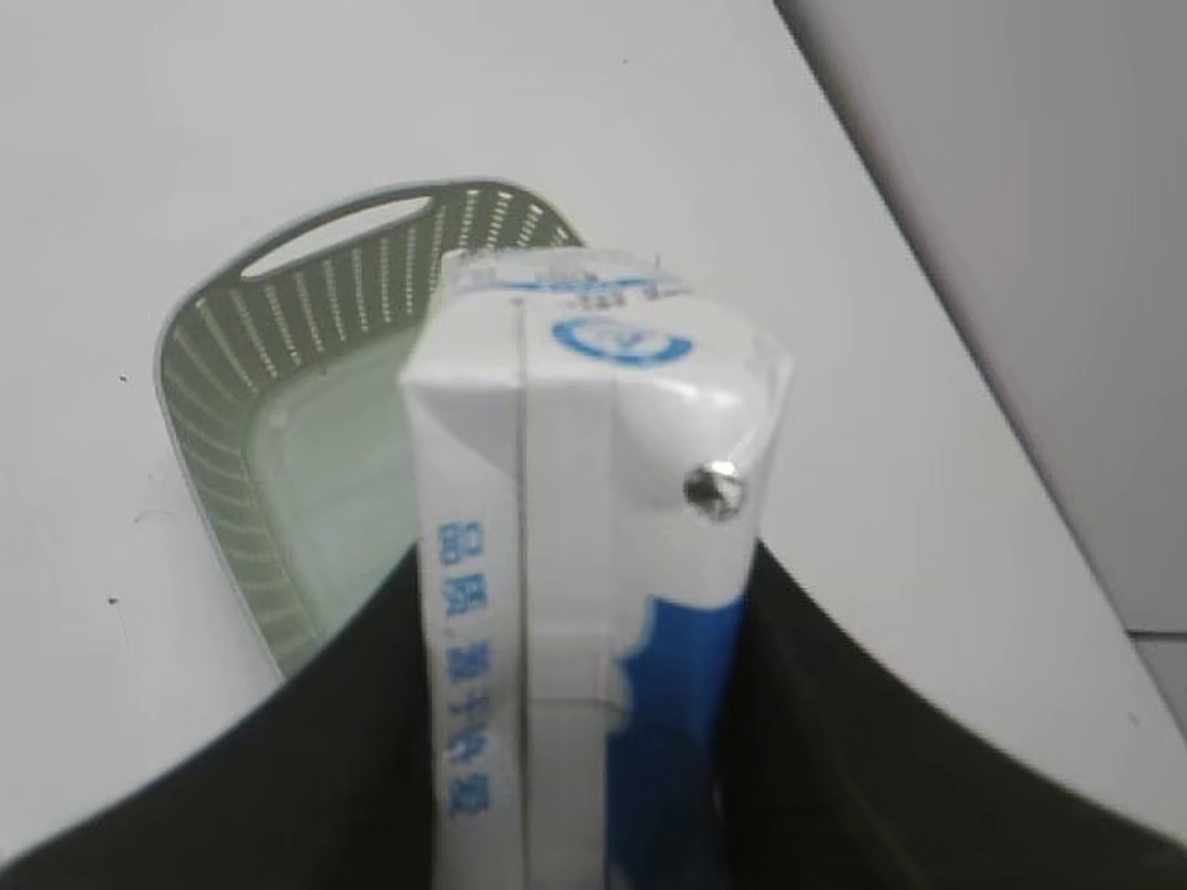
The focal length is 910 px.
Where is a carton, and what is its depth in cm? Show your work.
Pixel: (590, 559)
Edge pixels: (421, 569), (750, 569)
Size in pixels = 750 - 421 = 329 px
Actual size ≈ 3.2 cm
Distance = focal length · actual size / size in pixels = 910 · 3.2 / 329 = 8.9 cm
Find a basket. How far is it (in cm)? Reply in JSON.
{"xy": [262, 466], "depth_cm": 34.5}
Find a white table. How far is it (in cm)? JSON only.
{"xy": [225, 151], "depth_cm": 37.2}
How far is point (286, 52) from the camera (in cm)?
38.9
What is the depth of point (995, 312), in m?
0.435
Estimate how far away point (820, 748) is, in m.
0.073
